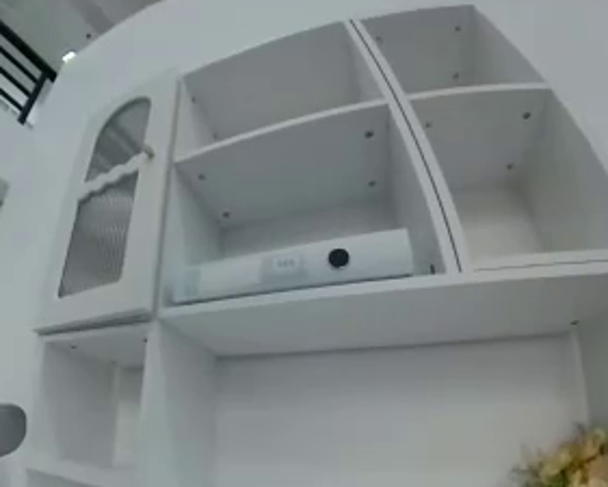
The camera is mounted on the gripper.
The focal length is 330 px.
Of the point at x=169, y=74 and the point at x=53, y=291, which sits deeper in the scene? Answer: The point at x=169, y=74.
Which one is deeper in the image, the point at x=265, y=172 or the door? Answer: The point at x=265, y=172.
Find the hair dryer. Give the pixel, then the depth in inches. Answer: Hair dryer not visible.
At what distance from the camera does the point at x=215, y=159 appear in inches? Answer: Around 24.3in.
